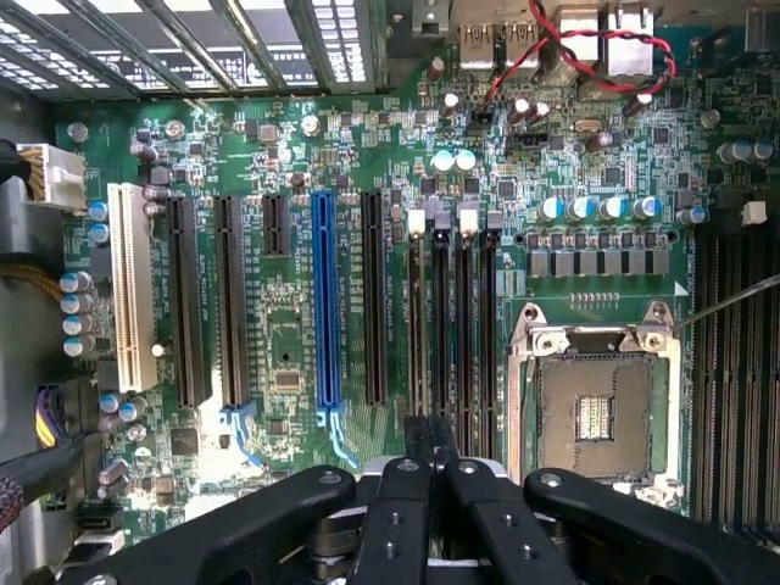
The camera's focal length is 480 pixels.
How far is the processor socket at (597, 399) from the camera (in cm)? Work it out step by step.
Actual size ~ 7.7 cm
Endpoints: (507, 399), (679, 399)
Size in pixels = 679 - 507 = 172 px
Depth = focal length * actual size / size in pixels = 480 * 7.7 / 172 = 21.5 cm
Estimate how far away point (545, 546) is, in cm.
7.7
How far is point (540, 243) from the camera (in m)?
0.209
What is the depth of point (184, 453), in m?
0.215
